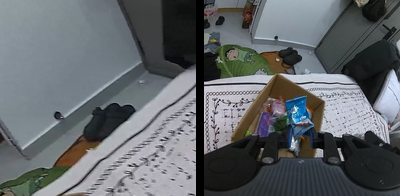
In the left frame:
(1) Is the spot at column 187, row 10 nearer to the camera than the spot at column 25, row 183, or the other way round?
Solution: The spot at column 187, row 10
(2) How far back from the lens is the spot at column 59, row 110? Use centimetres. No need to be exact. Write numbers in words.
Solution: One hundred forty-eight centimetres
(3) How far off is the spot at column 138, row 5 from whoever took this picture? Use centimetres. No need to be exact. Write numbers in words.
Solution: One hundred forty-four centimetres
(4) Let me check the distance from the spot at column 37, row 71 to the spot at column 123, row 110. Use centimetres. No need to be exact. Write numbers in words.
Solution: Forty-eight centimetres
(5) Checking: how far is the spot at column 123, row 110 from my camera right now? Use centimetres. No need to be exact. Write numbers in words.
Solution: One hundred thirty-six centimetres
